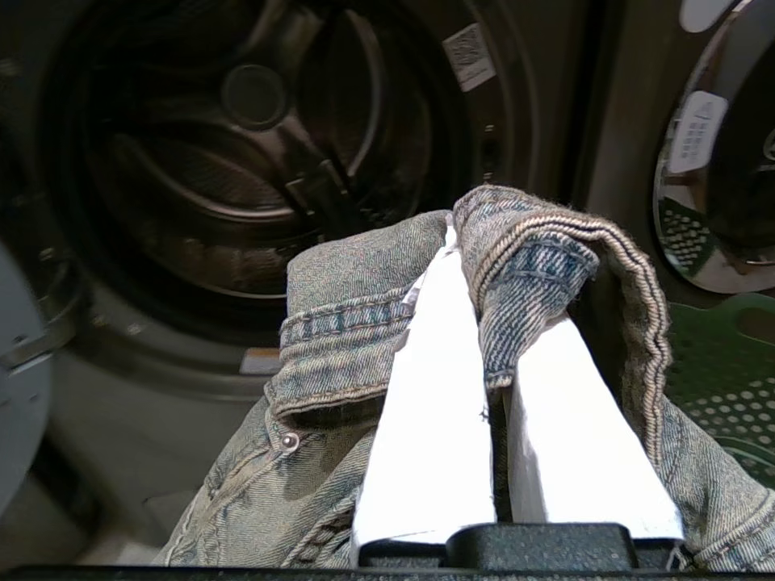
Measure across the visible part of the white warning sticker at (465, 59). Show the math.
True span ≈ 4.1 cm
Edges: (452, 65), (487, 50)
Span in pixels = sqrt((487 - 452)^2 + (65 - 50)^2) = 38 px
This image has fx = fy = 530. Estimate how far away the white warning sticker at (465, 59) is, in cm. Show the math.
Depth = focal length * true span / span in pixels = 530 * 4.1 / 38 = 57.2 cm
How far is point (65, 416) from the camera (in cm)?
62.3
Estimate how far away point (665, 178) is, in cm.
66.8
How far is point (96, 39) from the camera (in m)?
0.459
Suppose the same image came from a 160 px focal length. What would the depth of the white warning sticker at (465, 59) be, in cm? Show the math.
Depth = focal length * true span / span in pixels = 160 * 4.1 / 38 = 17.3 cm
